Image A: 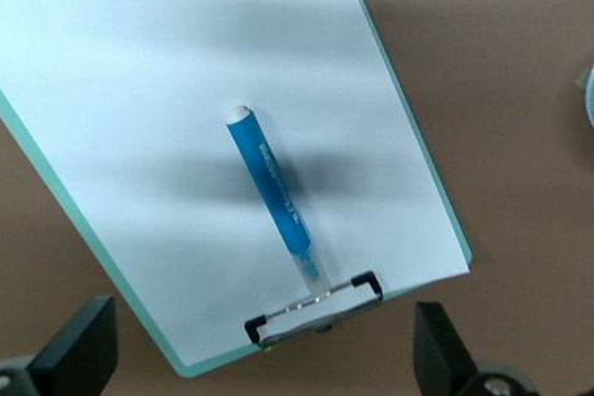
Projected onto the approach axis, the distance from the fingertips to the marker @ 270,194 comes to 14.2 centimeters.
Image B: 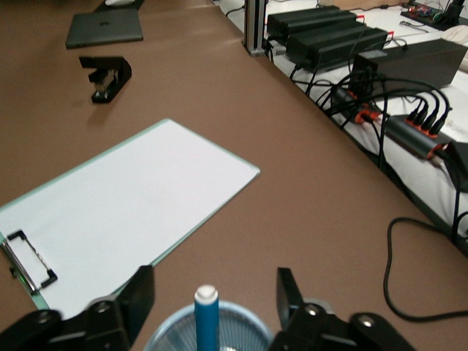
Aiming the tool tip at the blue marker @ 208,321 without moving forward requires 0.6 centimeters left and 3.2 centimeters down.
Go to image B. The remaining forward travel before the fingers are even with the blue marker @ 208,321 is 0.9 centimeters.
